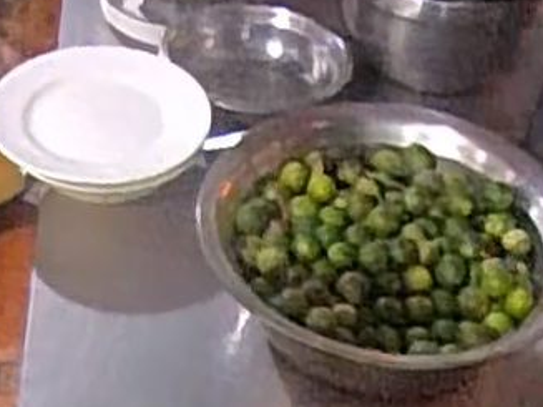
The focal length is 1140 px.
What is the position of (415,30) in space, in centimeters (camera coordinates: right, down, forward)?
(13.4, -16.0, 105.4)

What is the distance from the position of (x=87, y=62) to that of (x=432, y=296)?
38.4cm

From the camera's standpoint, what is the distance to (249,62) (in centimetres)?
114.7

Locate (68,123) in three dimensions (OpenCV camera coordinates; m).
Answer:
(-0.178, -0.070, 0.996)

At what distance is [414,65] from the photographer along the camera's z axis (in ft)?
3.534

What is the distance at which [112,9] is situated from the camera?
46.37 inches

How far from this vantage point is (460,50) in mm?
1044

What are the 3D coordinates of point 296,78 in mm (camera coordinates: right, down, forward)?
(25, -125, 1138)

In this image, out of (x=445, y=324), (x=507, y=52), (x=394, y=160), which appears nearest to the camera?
(x=445, y=324)

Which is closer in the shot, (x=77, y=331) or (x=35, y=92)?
(x=77, y=331)

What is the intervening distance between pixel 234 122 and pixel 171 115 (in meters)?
0.056

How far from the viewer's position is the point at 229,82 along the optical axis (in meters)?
1.159

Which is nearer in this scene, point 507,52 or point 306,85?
point 507,52

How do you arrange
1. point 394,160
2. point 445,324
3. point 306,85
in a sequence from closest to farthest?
point 445,324 < point 394,160 < point 306,85

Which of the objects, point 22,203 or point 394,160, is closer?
point 394,160

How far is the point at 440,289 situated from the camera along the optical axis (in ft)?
2.769

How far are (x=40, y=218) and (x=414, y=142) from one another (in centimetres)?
33.3

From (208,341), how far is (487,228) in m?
0.231

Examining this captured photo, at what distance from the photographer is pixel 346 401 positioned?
83.9cm

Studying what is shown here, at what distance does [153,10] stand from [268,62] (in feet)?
0.440

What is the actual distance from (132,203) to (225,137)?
102 millimetres

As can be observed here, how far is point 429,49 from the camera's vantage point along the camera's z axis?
105.7 centimetres

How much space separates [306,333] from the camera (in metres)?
0.764
